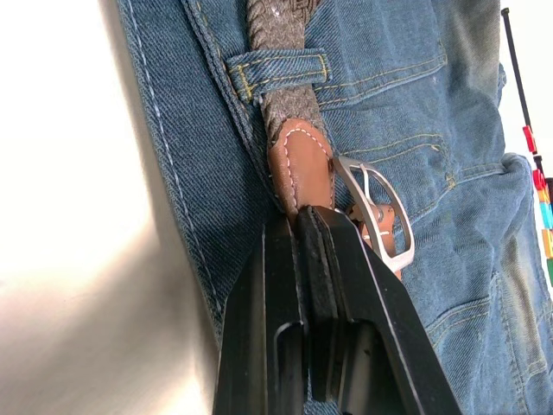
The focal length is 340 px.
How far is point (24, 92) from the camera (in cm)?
7.3
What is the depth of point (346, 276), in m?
0.064
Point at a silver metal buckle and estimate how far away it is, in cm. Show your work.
Location: (344, 164)
Endpoints: (355, 160), (405, 265)
Size in the image = √((405 − 355)² + (265 − 160)²) = 116 px
Real size ≈ 4.1 cm
Distance from the camera = focal length × real size ÷ size in the image = 340 × 4.1 ÷ 116 = 12.0 cm
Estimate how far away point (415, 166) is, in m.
0.175
